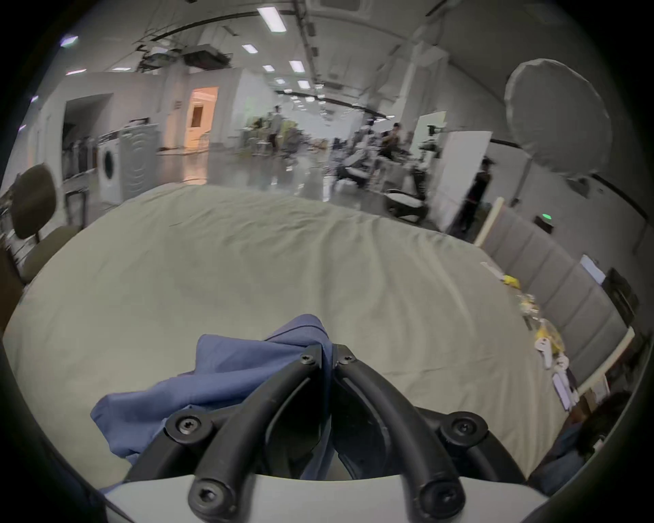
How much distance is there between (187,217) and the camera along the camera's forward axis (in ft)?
1.675

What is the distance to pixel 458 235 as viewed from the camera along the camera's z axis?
340.5 centimetres

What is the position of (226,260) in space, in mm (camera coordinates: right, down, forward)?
(-225, -3, 398)

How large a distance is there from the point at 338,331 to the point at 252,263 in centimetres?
24.1

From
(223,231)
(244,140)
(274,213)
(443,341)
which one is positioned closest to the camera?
(443,341)

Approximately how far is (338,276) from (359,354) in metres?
0.200

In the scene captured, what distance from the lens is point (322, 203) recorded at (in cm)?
89.0

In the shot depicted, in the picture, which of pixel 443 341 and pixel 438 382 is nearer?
pixel 438 382

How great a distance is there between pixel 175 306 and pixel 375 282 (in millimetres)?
442

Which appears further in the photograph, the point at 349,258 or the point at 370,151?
the point at 370,151

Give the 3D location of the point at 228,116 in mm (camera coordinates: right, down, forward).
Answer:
(-3257, -4803, 4667)

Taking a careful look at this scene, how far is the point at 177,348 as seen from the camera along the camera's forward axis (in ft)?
0.704

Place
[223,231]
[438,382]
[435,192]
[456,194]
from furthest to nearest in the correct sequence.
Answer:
[435,192] > [456,194] > [223,231] > [438,382]

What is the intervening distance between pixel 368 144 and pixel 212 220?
12.046 feet

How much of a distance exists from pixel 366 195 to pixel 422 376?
3.554m

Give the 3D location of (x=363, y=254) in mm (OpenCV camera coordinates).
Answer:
(110, -23, 574)

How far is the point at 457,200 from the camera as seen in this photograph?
7.771 feet

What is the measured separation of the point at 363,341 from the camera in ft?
1.053

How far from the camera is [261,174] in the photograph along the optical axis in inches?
128.78

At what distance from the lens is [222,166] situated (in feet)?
11.039

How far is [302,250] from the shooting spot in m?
0.508

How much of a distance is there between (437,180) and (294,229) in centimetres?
352.3

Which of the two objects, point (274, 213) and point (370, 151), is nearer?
point (274, 213)
